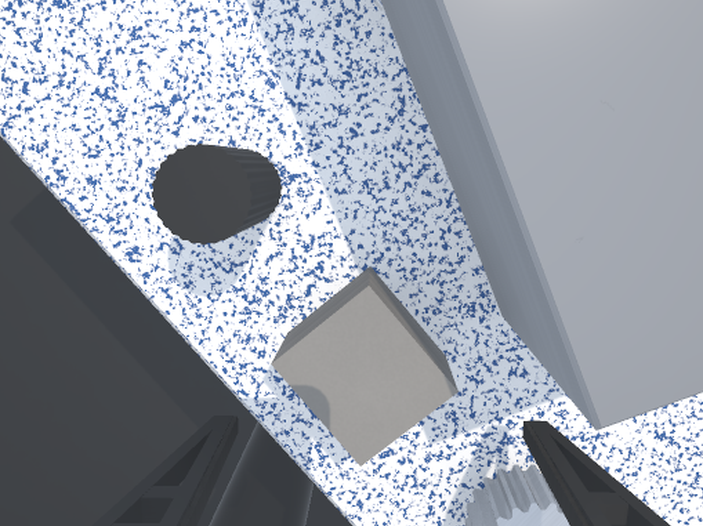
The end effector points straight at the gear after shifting 35 millimetres right and 23 millimetres down.
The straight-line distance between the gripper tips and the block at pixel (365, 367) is 19 millimetres.
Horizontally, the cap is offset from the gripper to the left.
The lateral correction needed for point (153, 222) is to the left.
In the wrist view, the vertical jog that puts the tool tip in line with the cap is 60 millimetres up.
